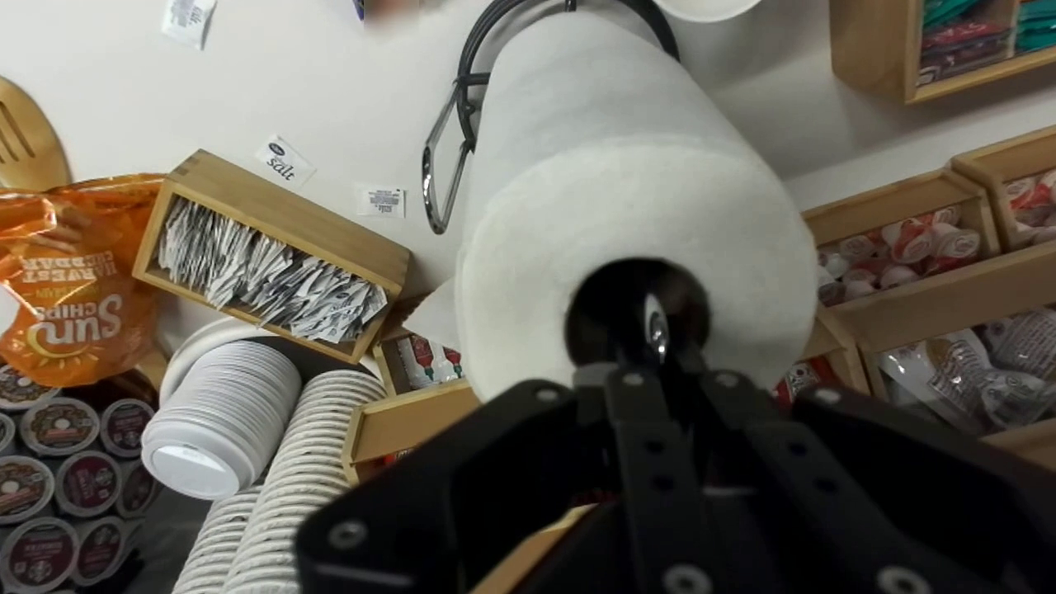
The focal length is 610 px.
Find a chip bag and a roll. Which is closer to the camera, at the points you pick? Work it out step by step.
Chip bag: pixel (78, 337), depth ≈ 44.0 cm
Roll: pixel (617, 176), depth ≈ 15.2 cm
Depths: 15.2 < 44.0
Closer: roll
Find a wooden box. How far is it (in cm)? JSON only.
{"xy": [207, 180], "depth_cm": 42.9}
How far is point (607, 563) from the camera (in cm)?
8.2
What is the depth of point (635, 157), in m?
0.151
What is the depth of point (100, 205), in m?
0.433
